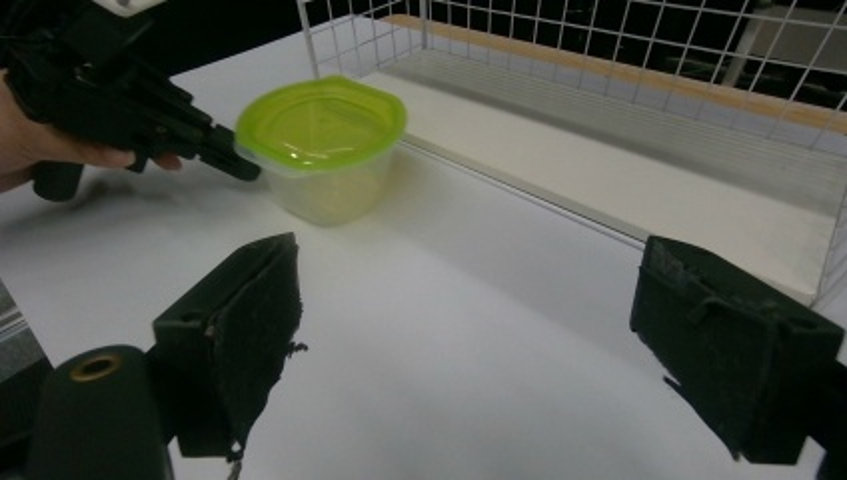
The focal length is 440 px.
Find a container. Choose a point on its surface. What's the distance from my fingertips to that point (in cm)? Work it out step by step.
Where the fingertips would meet: at (457, 264), depth ~ 11.2 cm
Container: at (322, 141), depth ~ 31.3 cm
Ahead = object depth - fingertip depth = 31.3 - 11.2 = 20.1 cm
Right of the fingertips ~ -8.1 cm
Down from the fingertips ~ -7.7 cm
Total distance = sqrt(ahead**2 + right**2 + down**2) = sqrt(20.1**2 + (-8.1)**2 + (-7.7)**2) = 23.0 cm
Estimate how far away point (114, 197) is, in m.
0.333
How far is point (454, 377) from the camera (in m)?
0.212
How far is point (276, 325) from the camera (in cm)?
8.2
